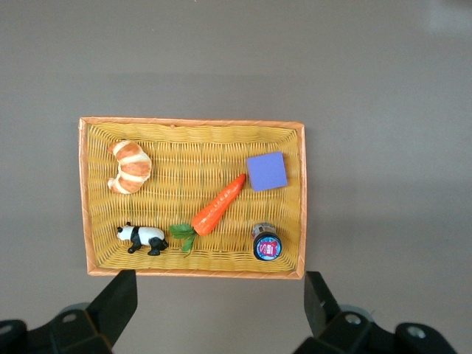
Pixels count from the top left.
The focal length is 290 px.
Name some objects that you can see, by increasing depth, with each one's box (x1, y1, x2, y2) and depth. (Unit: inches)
blue square block: [247, 152, 288, 192]; 19.7 in
croissant: [108, 141, 152, 194]; 20.0 in
orange carrot: [170, 173, 246, 251]; 20.9 in
panda figurine: [117, 222, 169, 256]; 21.1 in
yellow wicker basket: [79, 117, 307, 279]; 22.0 in

